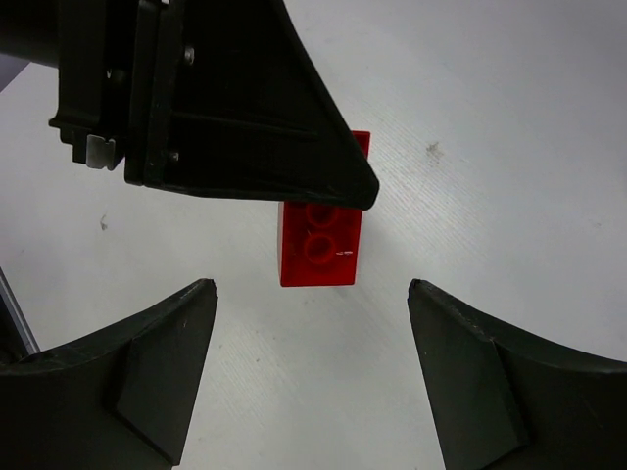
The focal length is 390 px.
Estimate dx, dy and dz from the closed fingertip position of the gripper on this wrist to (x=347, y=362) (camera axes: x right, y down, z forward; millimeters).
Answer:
(32, 89, 177)

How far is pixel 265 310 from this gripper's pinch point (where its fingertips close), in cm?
21.7

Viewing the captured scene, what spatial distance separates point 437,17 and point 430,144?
0.133 meters

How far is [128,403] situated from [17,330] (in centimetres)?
45.5

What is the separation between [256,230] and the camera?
0.375 metres

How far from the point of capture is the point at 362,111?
1.220 feet

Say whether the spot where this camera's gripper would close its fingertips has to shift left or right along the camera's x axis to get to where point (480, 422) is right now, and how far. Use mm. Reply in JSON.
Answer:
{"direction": "right", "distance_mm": 37}

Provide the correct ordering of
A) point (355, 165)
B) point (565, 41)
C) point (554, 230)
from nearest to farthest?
point (355, 165) < point (554, 230) < point (565, 41)

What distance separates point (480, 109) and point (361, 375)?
0.835 ft

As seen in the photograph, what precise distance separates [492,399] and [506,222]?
272 mm

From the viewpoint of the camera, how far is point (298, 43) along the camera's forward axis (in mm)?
112

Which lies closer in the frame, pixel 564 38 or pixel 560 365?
pixel 560 365

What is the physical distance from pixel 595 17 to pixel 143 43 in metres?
0.399

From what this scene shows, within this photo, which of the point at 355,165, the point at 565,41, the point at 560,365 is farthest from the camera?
the point at 565,41

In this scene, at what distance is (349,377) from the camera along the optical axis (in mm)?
324

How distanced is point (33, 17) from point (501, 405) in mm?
140

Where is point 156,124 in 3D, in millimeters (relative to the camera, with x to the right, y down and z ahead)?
(-41, -29, 104)

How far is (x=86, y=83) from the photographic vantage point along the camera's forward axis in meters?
0.095

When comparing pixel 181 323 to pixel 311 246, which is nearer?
pixel 181 323

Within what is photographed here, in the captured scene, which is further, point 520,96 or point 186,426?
point 520,96

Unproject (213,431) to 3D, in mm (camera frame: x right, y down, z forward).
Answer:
(-87, 178, 345)

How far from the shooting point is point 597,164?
0.307m

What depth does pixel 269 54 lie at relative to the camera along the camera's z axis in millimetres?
112

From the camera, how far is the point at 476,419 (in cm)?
8.6

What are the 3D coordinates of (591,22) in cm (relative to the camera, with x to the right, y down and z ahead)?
(24.4, -18.4, 33.2)

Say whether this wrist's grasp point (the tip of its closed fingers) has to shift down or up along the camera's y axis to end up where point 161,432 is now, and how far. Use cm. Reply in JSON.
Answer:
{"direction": "down", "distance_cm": 3.0}

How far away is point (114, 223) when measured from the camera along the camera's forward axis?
1.389ft
